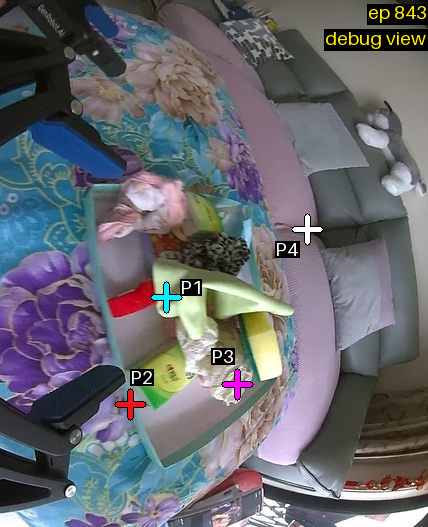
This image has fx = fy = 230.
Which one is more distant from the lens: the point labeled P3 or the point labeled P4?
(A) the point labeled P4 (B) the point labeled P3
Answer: (A) the point labeled P4
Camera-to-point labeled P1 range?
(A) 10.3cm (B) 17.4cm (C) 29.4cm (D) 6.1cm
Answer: (B) 17.4cm
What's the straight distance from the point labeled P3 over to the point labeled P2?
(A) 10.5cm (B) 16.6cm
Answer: (A) 10.5cm
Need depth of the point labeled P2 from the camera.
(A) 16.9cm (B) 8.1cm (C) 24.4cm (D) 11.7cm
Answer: (A) 16.9cm
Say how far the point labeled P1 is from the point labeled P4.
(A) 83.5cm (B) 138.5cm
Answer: (A) 83.5cm
